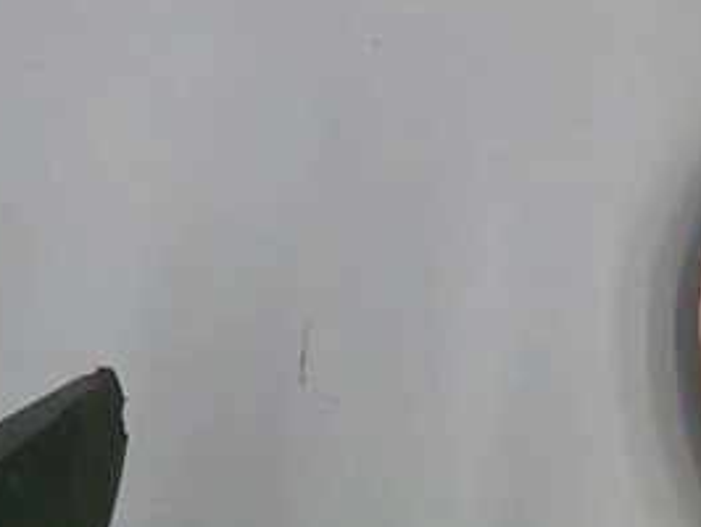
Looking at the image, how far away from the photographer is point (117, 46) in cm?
45.3

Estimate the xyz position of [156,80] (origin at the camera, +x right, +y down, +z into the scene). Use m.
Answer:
(-0.081, -0.077, 0.443)

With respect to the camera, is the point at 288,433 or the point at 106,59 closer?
the point at 288,433

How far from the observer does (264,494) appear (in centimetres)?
35.9

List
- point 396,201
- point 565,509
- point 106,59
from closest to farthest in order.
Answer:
point 565,509, point 396,201, point 106,59

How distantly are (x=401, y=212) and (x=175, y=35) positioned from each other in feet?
0.433

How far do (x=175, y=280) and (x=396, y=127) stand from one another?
11.0 cm

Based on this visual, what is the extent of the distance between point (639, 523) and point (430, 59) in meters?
0.211

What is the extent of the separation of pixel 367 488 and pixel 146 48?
21.5cm

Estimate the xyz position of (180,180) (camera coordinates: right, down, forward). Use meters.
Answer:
(-0.067, -0.033, 0.419)

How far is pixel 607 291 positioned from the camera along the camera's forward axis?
38.8 centimetres

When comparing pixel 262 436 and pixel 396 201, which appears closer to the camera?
pixel 262 436

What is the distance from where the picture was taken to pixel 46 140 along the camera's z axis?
16.97 inches

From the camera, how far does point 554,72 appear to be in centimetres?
43.6

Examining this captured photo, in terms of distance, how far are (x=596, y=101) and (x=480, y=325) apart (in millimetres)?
116

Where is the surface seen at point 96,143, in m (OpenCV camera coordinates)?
(-0.103, -0.049, 0.429)

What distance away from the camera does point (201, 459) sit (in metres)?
0.366

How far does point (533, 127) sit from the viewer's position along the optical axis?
1.390 ft

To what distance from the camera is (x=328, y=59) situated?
44.5 centimetres

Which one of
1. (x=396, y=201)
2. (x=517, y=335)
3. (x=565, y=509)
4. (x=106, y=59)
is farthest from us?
(x=106, y=59)

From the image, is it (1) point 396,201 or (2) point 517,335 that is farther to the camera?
(1) point 396,201

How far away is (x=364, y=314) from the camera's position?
0.388 metres

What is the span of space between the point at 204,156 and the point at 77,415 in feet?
0.978
